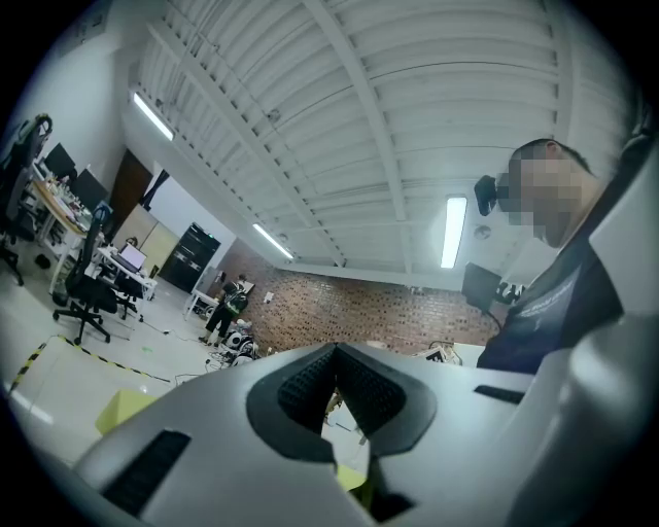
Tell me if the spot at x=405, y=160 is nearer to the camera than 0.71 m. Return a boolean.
False

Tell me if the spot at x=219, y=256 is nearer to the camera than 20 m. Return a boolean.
True

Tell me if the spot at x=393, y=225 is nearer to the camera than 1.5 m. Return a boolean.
False

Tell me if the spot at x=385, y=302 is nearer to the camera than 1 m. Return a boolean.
False

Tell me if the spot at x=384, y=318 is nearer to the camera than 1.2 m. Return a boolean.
False

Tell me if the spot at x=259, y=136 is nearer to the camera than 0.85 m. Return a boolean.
False

